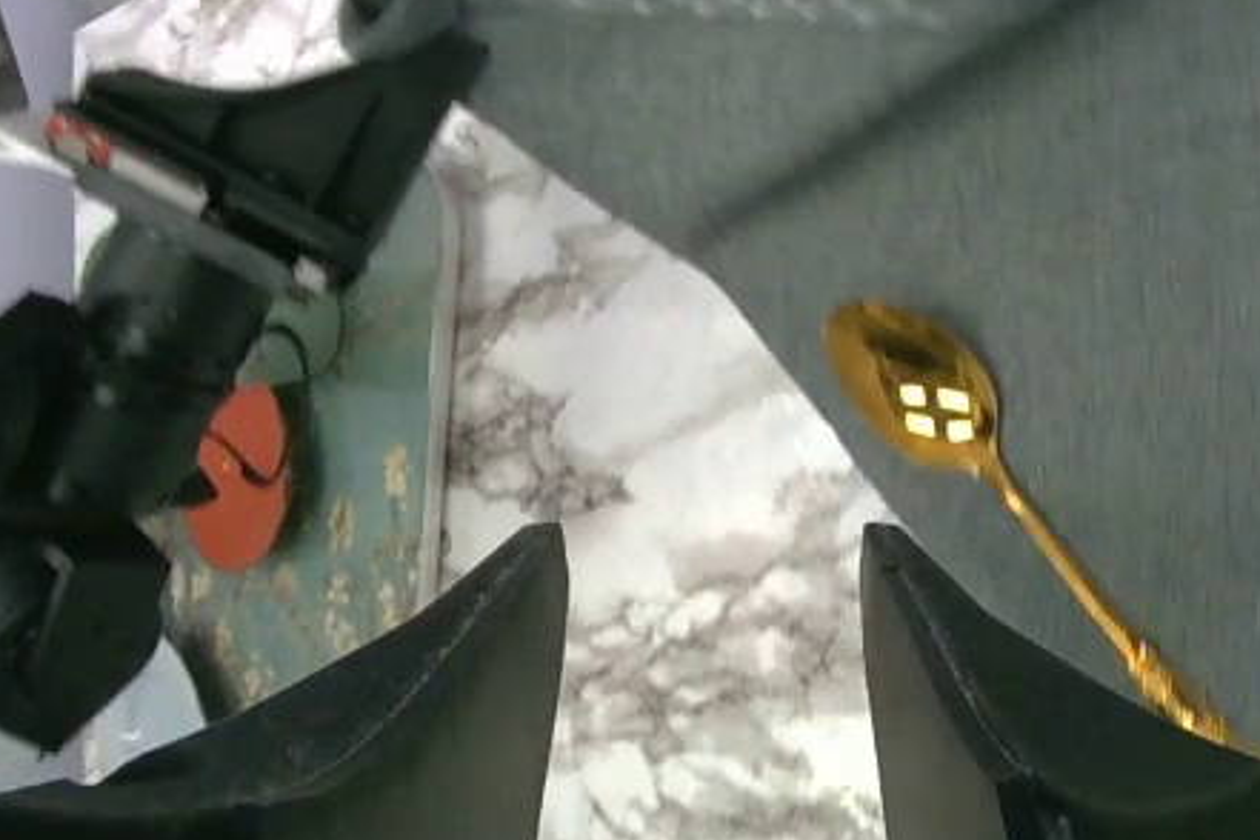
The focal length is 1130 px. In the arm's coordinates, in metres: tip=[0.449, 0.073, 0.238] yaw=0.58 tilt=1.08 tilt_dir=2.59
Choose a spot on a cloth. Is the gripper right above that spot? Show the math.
Cloth: pixel (1252, 124)
Spot straight below the gripper: (1207, 499)
Error right in the image: about 0.016 m
Error up in the image: about 0.107 m
Image right, in the arm's axes = (cos(yaw), sin(yaw)) = (cos(0.58), sin(0.58)) = (0.836, 0.548)
Image up, in the arm's axes = (-sin(yaw), cos(yaw)) = (-0.548, 0.836)
Move = error right * image right + error up * image up = 0.016 * (0.836, 0.548) + 0.107 * (-0.548, 0.836) = (-0.045, 0.098) m
Target = tip + move = (0.449, 0.073) + (-0.045, 0.098) = (0.404, 0.171) m
Distance to move = sqrt((-0.045)^2 + 0.098^2) = 0.108 m
Lined up (within 0.02 m)? 0.108 >= 0.02, so no
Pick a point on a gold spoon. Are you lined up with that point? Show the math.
Gold spoon: pixel (910, 375)
Spot straight below the gripper: (1207, 499)
Error right in the image: about -0.085 m
Error up in the image: about 0.039 m
Image right, in the arm's axes = (cos(yaw), sin(yaw)) = (cos(0.58), sin(0.58)) = (0.836, 0.548)
Image up, in the arm's axes = (-sin(yaw), cos(yaw)) = (-0.548, 0.836)
Move = error right * image right + error up * image up = -0.085 * (0.836, 0.548) + 0.039 * (-0.548, 0.836) = (-0.092, -0.014) m
Target = tip + move = (0.449, 0.073) + (-0.092, -0.014) = (0.357, 0.059) m
Distance to move = sqrt((-0.092)^2 + (-0.014)^2) = 0.093 m
Lined up (within 0.02 m)? 0.093 >= 0.02, so no
